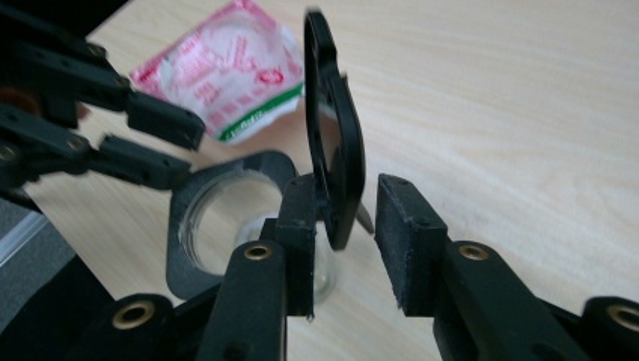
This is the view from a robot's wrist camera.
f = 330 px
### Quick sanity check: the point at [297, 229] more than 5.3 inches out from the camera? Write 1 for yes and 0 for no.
0

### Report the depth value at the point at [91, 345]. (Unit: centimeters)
about 5.1 centimeters

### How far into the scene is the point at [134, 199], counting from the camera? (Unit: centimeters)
about 29.5 centimeters

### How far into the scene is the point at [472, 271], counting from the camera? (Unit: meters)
about 0.066 meters

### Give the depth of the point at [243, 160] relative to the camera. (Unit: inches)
about 7.0 inches

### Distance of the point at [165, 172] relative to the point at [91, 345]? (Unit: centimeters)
about 11.3 centimeters

